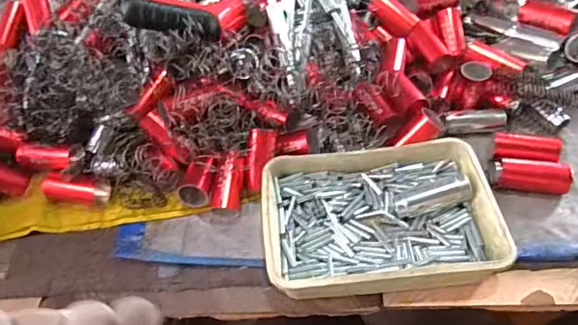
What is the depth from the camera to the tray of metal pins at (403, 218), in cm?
40.7
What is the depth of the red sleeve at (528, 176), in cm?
43.6
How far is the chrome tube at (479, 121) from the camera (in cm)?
48.1
